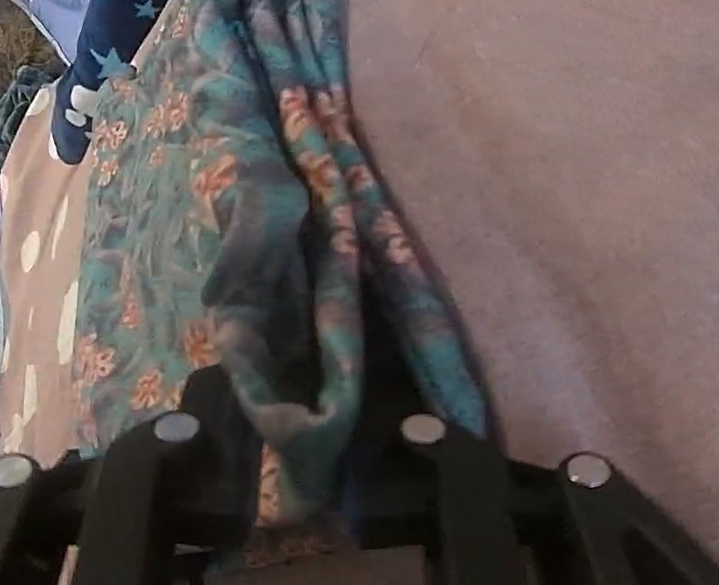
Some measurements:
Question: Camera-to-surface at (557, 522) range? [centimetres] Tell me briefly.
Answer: 7.4 centimeters.

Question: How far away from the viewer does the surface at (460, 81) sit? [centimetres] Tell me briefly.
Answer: It's roughly 11.7 centimeters from the lens.

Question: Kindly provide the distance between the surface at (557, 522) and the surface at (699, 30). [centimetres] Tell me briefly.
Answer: Approximately 8.4 centimeters.

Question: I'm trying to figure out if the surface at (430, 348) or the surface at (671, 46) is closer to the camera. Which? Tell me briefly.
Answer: Pretty sure it's the surface at (671, 46).

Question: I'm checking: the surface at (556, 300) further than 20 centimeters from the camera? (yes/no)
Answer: no

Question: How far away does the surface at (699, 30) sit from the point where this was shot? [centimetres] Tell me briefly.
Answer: Roughly 7.3 centimeters.

